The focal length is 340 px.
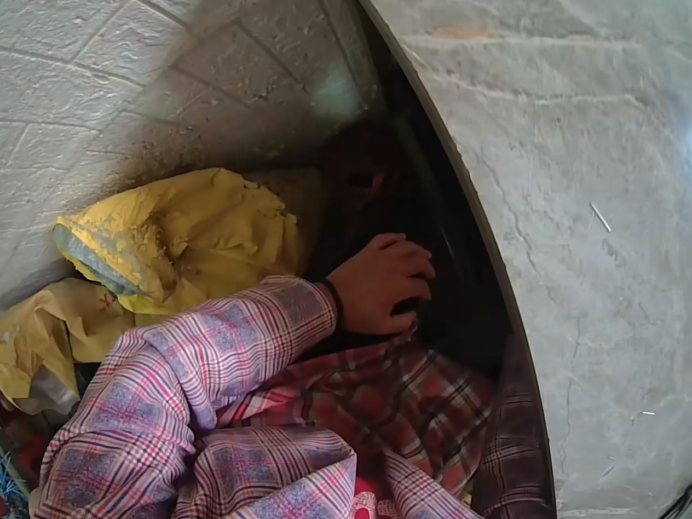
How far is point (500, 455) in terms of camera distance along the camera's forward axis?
278mm

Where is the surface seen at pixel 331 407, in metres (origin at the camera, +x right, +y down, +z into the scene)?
(-0.016, 0.171, 0.360)

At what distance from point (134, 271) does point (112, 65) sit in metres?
0.298

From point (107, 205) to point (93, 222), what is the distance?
0.104ft

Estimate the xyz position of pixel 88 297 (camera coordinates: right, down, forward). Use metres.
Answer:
(-0.598, 0.084, 0.610)

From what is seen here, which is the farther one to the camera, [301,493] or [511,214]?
[301,493]

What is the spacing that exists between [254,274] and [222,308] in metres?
0.368

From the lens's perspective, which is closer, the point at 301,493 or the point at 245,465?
the point at 301,493

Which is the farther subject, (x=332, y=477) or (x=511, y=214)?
(x=332, y=477)

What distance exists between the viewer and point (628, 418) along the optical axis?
0.139 metres

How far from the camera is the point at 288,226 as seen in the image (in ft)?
2.100

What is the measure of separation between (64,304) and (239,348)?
1.807 ft

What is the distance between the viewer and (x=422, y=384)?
1.537ft

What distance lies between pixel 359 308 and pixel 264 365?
0.123 metres

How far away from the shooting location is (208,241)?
556 mm

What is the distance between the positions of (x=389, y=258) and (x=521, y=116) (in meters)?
0.272

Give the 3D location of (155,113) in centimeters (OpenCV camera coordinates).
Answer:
(-22.4, -17.4, 32.5)

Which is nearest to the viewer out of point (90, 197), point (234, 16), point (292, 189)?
point (234, 16)

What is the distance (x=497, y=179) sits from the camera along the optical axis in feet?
0.438

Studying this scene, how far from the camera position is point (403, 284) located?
382mm

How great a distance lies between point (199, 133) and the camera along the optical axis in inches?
17.61

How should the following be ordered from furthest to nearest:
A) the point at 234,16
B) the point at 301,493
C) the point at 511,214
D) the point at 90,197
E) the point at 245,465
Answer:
the point at 90,197 > the point at 234,16 > the point at 245,465 > the point at 301,493 > the point at 511,214

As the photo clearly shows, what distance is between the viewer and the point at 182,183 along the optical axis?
45.5 cm
